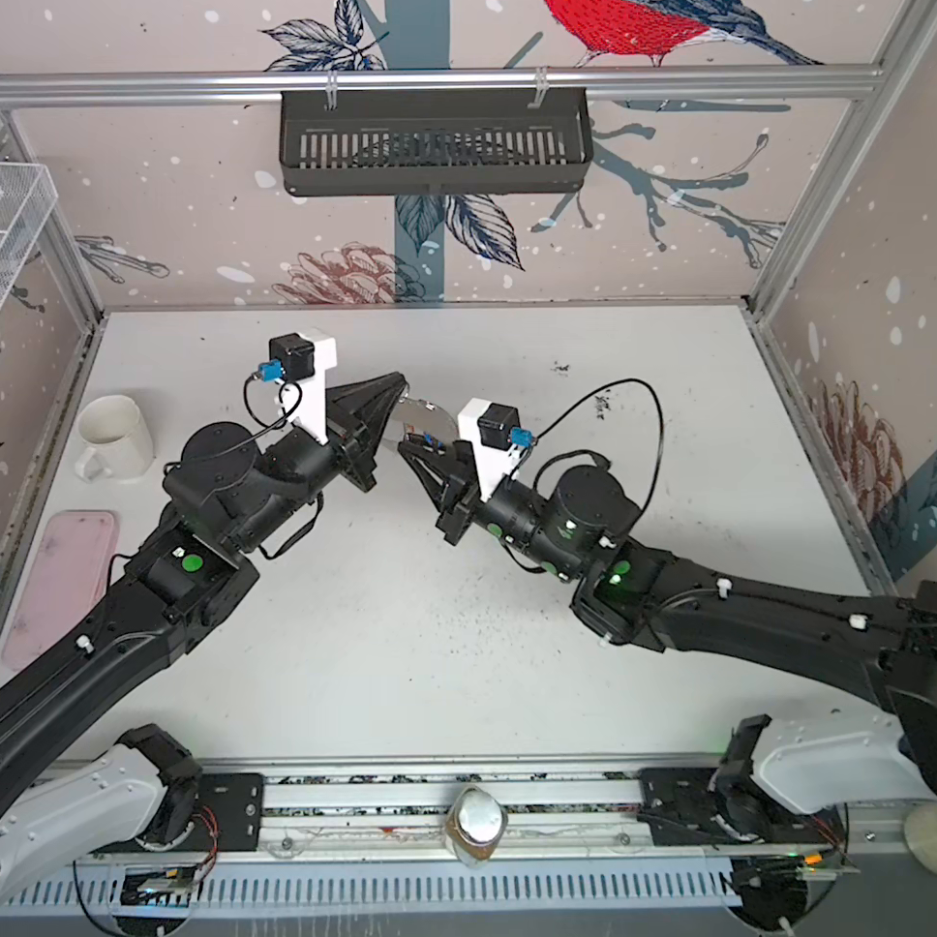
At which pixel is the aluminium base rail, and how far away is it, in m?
(308, 812), 0.759 m
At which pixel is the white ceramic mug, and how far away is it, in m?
(112, 430), 1.012 m
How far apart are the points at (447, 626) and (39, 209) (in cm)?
77.3
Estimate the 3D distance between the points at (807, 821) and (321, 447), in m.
0.646
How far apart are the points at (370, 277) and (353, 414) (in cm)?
68.8
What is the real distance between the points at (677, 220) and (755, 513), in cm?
48.6
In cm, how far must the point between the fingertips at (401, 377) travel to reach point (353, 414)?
7.6
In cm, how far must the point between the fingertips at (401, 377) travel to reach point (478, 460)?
10.5
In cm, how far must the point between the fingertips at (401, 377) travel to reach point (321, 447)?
10.9
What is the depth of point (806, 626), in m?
0.495
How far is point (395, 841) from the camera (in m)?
0.731
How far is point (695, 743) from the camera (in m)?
0.794
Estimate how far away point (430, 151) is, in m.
1.087
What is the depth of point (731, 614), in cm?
53.4
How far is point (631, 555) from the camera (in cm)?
63.6
